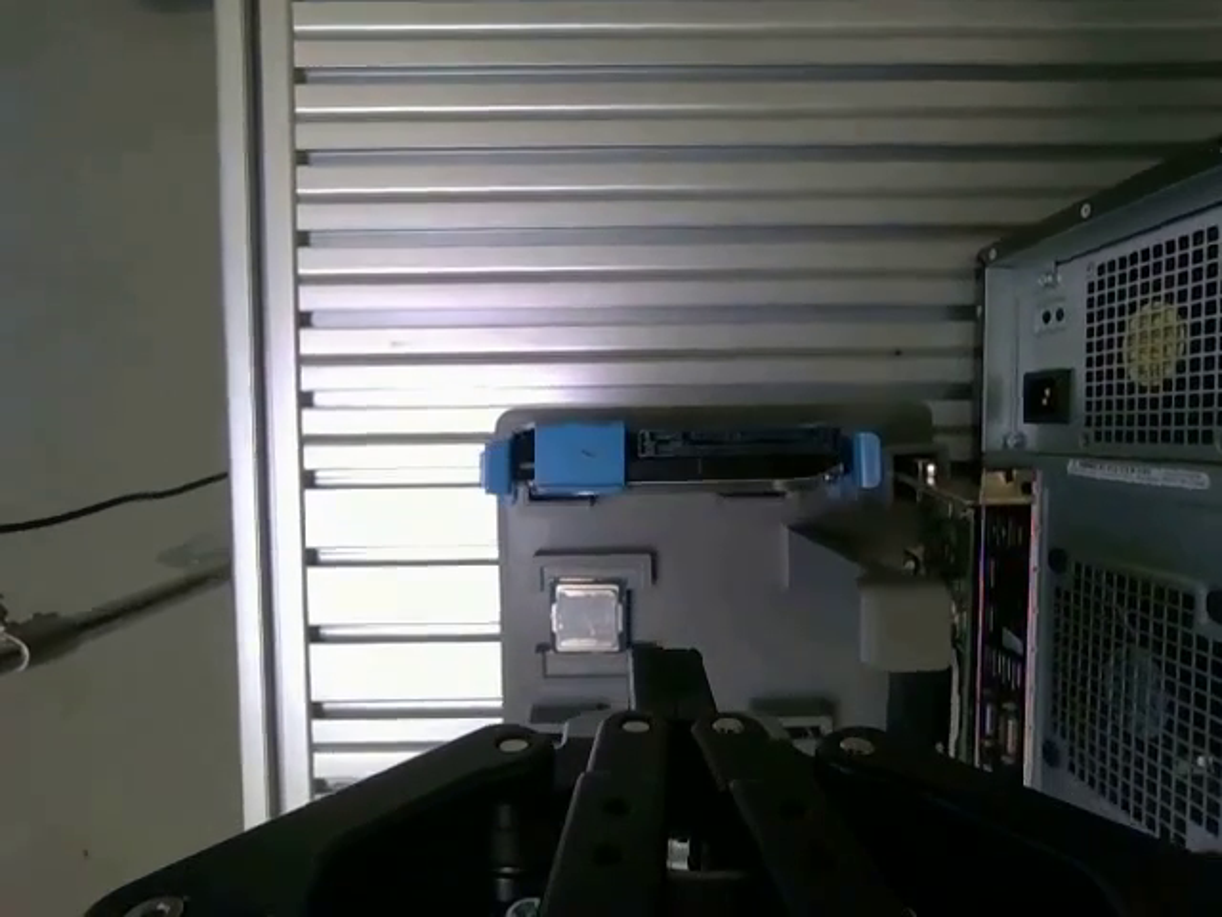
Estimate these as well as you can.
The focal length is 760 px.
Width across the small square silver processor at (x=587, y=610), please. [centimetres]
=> That'd be about 3.4 centimetres.
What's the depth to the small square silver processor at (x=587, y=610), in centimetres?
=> It's 36.2 centimetres away.
